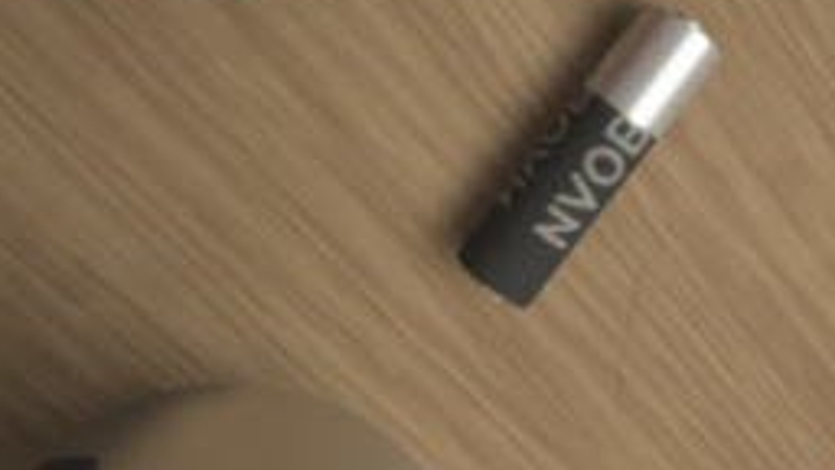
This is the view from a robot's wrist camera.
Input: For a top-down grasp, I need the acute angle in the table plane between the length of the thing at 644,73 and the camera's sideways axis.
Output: 54 deg.
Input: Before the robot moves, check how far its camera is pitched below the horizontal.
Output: 69 deg.
